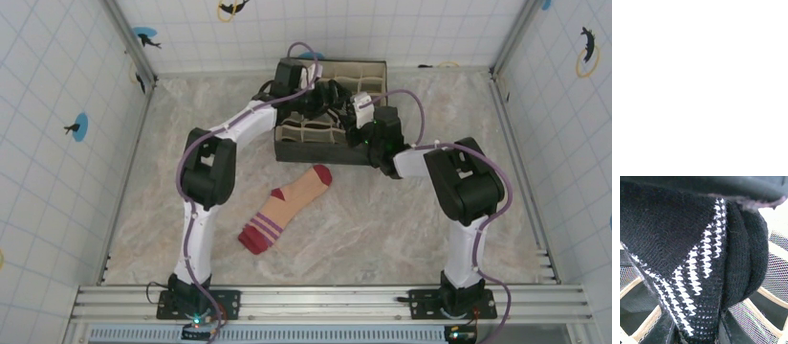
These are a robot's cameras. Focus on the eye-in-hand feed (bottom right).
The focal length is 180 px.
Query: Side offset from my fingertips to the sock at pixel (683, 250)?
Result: left by 0.5 centimeters
